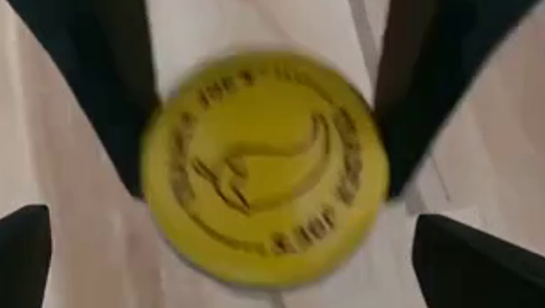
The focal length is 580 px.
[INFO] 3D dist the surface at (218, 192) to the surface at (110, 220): 18.0 cm
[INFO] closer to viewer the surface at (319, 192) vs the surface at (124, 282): the surface at (319, 192)
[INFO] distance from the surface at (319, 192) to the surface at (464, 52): 3.5 cm
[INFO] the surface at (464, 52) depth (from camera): 10.0 cm
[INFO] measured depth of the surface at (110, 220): 27.5 cm
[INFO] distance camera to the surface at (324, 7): 30.1 cm
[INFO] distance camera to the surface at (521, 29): 30.5 cm
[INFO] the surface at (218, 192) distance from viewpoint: 11.1 cm
